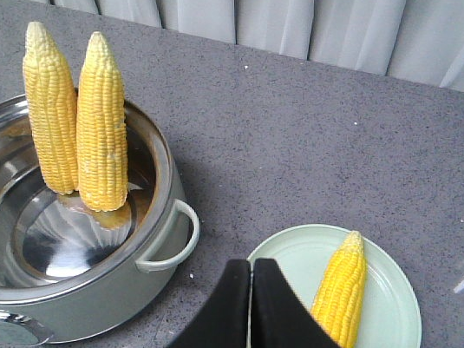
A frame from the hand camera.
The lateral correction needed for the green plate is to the right.
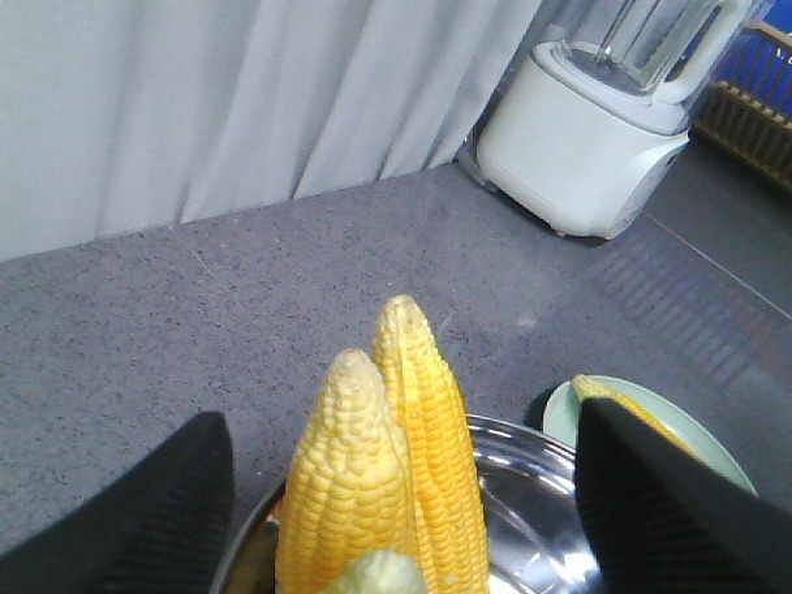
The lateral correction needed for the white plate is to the right.
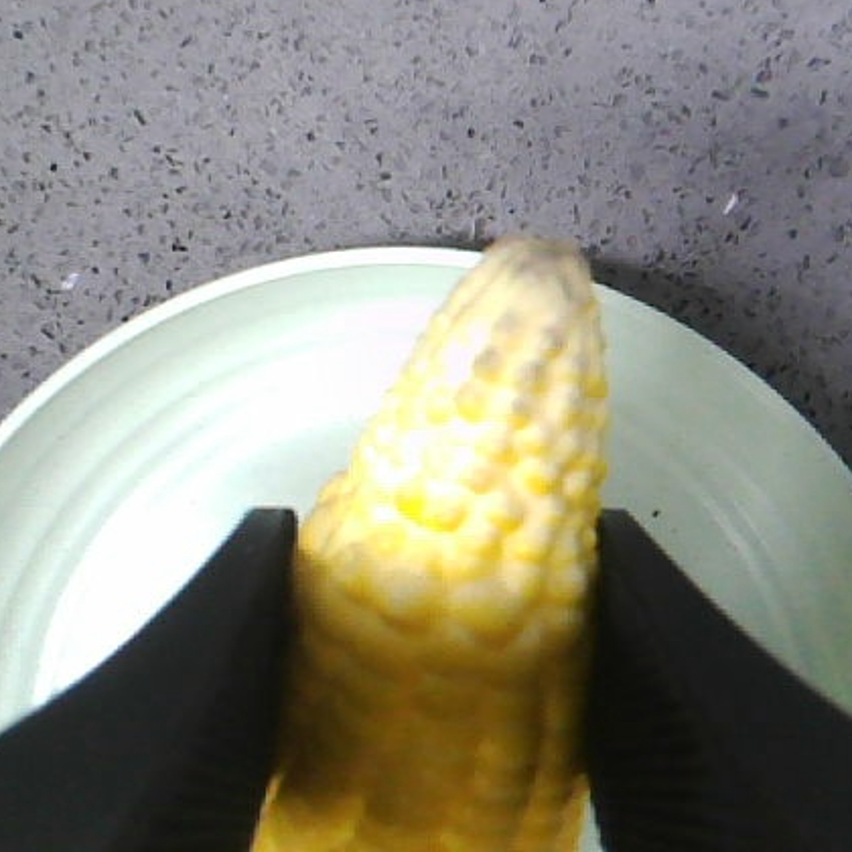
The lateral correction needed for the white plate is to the left.
